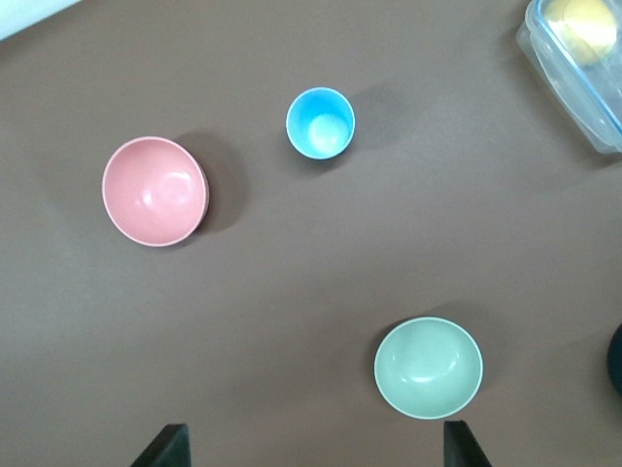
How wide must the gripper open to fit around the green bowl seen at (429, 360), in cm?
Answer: 13.7
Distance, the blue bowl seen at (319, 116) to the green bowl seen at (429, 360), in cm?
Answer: 35.2
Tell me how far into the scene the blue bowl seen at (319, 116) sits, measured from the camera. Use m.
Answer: 0.549
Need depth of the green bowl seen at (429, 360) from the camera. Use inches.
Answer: 23.1
